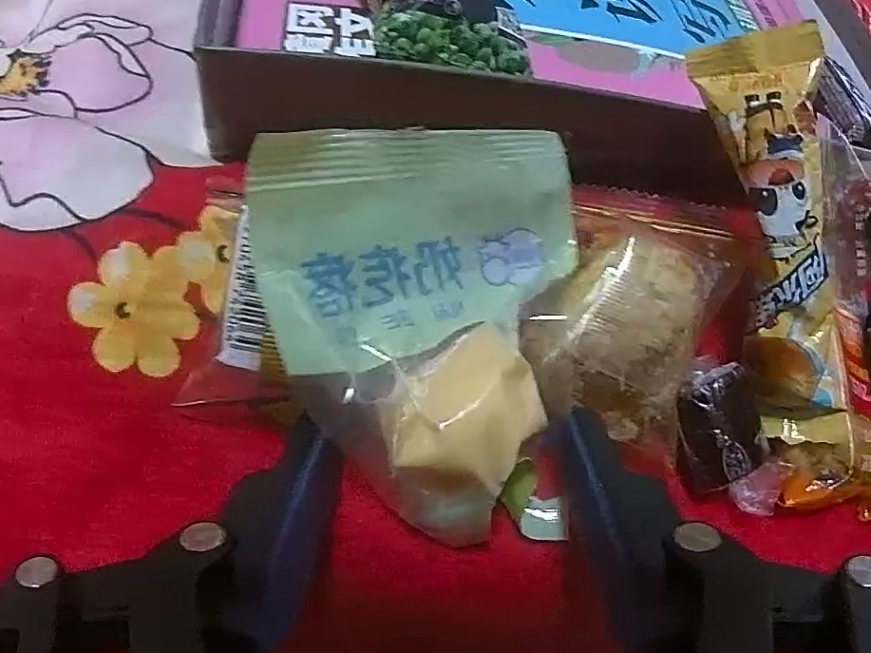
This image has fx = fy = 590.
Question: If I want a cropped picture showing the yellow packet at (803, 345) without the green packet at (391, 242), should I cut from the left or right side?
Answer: left

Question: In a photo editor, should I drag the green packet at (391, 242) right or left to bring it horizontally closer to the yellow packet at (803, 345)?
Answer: right

